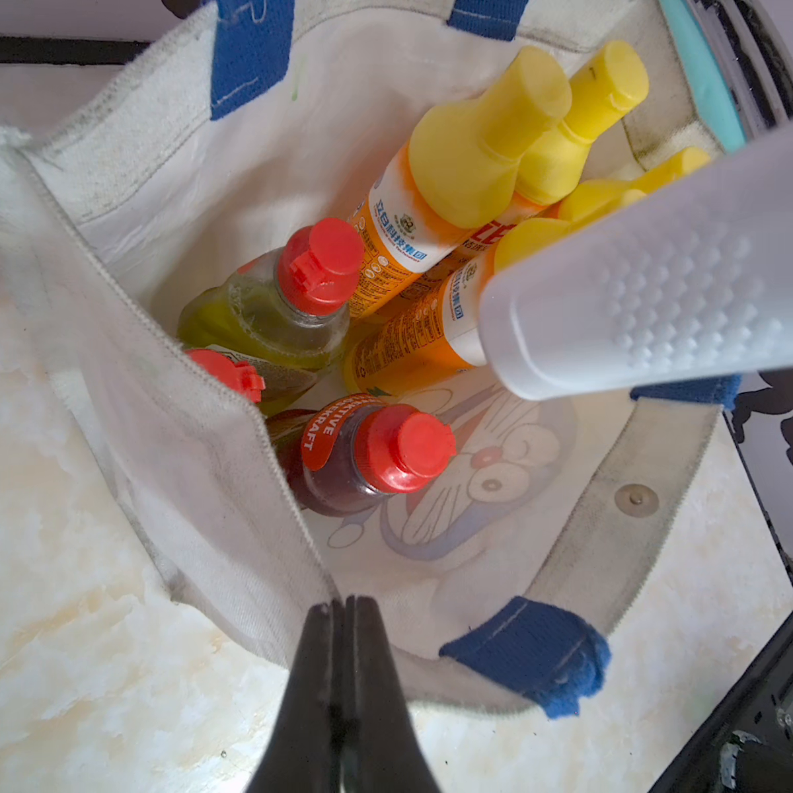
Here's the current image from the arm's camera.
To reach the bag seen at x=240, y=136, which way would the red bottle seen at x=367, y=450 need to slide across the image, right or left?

Left

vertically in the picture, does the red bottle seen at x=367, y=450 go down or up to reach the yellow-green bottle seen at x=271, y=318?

Up

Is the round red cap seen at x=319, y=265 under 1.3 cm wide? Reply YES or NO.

NO

